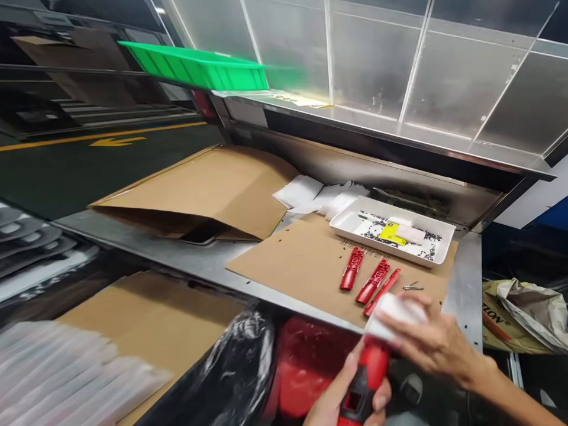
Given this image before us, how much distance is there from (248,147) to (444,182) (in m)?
0.81

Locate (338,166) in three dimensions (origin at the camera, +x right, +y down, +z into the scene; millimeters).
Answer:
(179, -235, 757)

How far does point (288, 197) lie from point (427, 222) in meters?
0.52

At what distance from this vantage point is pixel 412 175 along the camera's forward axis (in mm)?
561

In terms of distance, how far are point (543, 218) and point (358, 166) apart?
0.74m

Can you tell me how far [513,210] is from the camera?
0.37 m

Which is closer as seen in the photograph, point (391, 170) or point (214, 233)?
point (391, 170)

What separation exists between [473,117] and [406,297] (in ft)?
1.81

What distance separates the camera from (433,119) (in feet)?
1.29

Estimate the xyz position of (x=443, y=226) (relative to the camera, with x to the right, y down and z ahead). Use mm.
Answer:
(474, 61, 498)

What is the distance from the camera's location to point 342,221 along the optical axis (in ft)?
2.06

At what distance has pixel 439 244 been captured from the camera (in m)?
0.52

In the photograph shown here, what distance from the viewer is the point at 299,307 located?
0.50 meters

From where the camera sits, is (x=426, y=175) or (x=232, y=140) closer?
(x=426, y=175)

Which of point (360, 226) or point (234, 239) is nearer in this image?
point (360, 226)

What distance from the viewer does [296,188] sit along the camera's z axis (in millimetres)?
841

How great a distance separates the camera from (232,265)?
65.7 cm

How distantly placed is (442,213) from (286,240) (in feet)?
1.77

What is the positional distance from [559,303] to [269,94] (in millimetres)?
1460

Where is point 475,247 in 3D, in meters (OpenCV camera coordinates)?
(0.624, 0.172, 0.481)

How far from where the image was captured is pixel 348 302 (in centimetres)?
48.0
